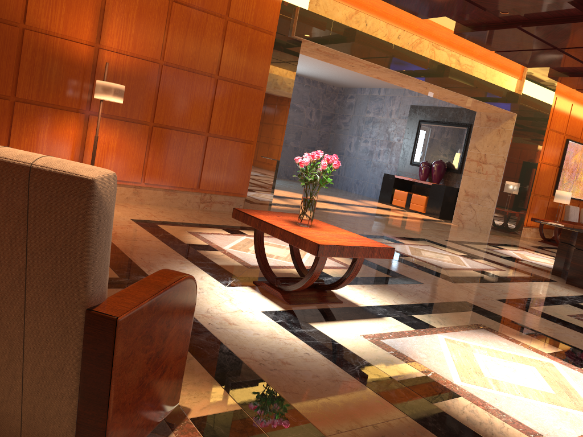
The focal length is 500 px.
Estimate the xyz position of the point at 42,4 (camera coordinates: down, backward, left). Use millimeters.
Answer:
(-2151, -5606, 2761)

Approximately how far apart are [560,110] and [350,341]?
11358mm

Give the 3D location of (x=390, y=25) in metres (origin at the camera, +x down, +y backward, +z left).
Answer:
(-2.96, -8.65, -1.70)

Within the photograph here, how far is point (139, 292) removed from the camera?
1.57m

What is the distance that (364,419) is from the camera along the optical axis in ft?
7.31

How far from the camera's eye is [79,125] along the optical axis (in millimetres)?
6064

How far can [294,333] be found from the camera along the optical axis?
3102 mm

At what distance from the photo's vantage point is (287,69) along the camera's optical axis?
25.0 ft

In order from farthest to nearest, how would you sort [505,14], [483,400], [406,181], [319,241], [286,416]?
[406,181], [505,14], [319,241], [483,400], [286,416]

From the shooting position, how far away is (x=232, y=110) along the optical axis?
7.18 meters

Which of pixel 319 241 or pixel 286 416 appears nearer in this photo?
pixel 286 416

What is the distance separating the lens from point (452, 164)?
534 inches

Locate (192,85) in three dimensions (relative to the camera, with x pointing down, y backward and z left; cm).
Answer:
(-151, -677, 133)

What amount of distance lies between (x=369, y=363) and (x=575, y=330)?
8.53 feet

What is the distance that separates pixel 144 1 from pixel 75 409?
5753mm

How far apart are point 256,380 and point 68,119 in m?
4.71

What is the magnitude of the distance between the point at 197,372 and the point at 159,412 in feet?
1.84

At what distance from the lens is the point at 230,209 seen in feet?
24.7

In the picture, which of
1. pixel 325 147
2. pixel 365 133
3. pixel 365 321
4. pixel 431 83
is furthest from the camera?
pixel 325 147

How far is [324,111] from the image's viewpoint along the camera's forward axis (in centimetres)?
1754

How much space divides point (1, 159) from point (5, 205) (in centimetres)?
13

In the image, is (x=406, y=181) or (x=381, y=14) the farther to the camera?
(x=406, y=181)

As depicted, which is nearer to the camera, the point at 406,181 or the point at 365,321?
the point at 365,321
